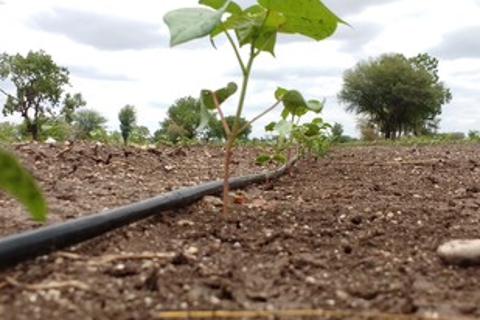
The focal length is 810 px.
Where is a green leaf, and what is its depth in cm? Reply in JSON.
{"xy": [191, 24], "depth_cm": 55.1}
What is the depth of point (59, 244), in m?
0.541
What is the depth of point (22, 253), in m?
0.511
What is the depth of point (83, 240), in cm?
56.5
